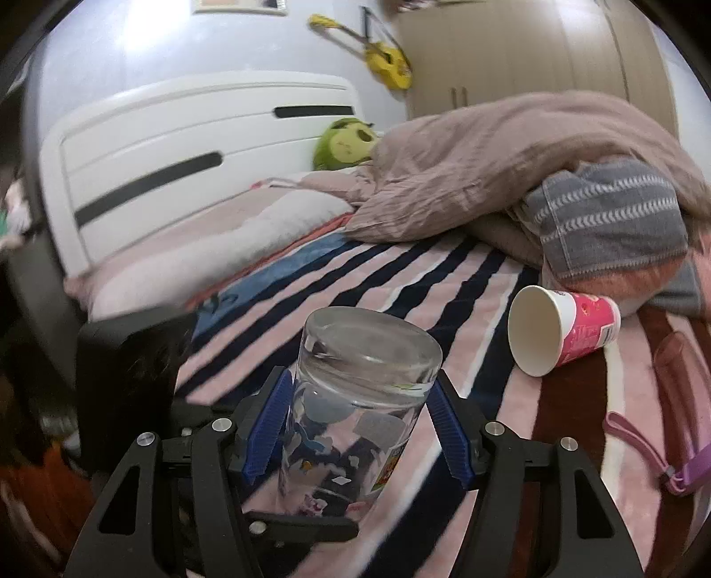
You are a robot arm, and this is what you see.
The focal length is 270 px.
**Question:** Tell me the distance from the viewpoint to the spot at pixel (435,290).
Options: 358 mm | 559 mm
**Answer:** 358 mm

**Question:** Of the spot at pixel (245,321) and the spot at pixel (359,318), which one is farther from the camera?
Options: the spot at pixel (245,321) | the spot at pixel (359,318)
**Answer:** the spot at pixel (245,321)

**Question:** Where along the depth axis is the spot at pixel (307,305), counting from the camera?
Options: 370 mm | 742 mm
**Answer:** 370 mm

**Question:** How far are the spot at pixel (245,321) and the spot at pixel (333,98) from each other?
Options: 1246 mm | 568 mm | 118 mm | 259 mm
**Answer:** 1246 mm

